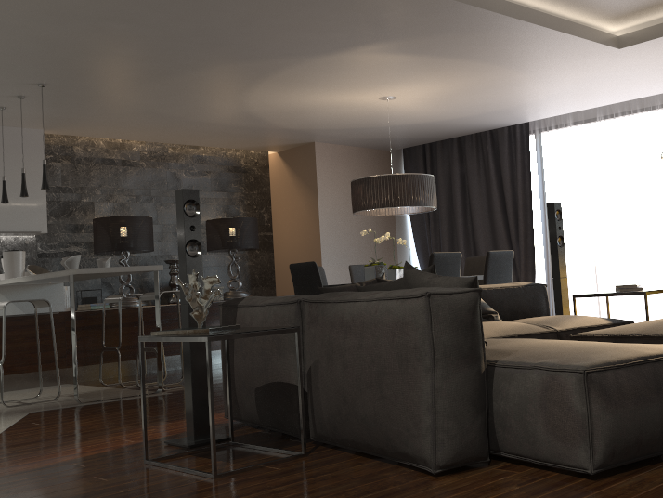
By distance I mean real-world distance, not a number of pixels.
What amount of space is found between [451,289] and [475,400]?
1.41 ft

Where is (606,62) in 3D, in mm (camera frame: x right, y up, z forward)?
(2353, 1597, 6729)

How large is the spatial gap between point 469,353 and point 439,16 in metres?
3.08

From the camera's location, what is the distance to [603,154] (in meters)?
8.96

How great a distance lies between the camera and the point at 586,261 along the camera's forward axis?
30.1 feet

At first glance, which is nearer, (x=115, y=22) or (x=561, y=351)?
(x=561, y=351)

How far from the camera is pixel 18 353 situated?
7905 millimetres

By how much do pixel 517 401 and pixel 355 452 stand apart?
89 centimetres

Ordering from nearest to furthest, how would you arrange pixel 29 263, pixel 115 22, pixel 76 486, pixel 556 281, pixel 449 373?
pixel 449 373 < pixel 76 486 < pixel 115 22 < pixel 556 281 < pixel 29 263

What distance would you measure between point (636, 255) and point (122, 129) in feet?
18.5

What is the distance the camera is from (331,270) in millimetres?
9872

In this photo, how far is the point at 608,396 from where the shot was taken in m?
2.73

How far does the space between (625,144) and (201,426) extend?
6.39 meters

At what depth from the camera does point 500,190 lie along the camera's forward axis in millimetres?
9846

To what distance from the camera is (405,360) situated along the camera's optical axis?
3.10m

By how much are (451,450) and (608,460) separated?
0.57 m

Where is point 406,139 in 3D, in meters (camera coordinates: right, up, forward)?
(0.92, 1.34, 9.99)

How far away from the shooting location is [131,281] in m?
9.37

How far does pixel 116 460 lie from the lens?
394 cm

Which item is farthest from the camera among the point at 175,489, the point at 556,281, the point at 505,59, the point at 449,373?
the point at 505,59

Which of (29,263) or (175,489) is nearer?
(175,489)

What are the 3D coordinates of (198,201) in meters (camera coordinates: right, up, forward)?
(-0.67, 0.25, 4.29)

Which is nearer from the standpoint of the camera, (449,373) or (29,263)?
(449,373)
